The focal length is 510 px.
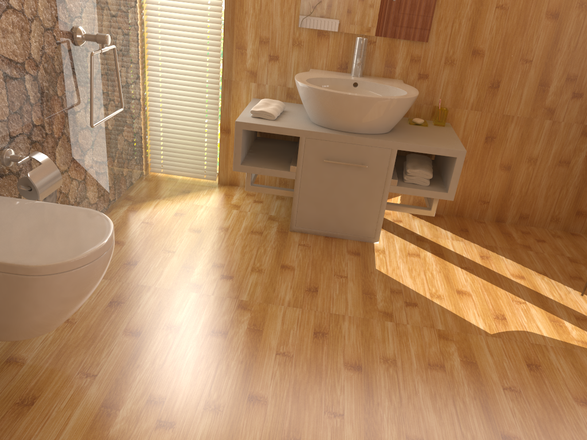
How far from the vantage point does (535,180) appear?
2984 millimetres

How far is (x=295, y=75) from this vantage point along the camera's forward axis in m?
2.61

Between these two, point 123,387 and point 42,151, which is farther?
point 42,151

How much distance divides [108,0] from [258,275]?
4.80ft

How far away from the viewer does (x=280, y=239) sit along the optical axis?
266cm

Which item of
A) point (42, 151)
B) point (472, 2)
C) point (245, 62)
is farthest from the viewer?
point (245, 62)

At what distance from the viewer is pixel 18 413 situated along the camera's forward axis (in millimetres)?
1540

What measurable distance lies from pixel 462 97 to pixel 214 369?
200 centimetres

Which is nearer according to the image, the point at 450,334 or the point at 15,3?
the point at 15,3

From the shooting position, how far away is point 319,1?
268cm

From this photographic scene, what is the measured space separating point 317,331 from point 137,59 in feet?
5.98

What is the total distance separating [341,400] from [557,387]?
83 centimetres

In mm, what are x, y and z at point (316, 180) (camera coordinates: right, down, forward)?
(116, -204, 2602)

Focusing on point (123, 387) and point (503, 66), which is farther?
point (503, 66)

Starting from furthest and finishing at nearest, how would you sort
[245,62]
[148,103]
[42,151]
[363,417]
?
1. [148,103]
2. [245,62]
3. [42,151]
4. [363,417]

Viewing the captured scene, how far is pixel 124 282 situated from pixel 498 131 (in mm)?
2158

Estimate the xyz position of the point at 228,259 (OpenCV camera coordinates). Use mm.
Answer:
(-312, 188, 2438)

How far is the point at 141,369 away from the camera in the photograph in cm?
175

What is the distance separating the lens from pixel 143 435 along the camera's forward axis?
4.98 ft

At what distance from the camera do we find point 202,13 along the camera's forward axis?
2.78m

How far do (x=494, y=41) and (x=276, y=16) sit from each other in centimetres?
117

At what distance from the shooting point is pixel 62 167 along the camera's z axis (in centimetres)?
217

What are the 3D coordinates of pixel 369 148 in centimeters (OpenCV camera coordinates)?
(37, -35, 250)
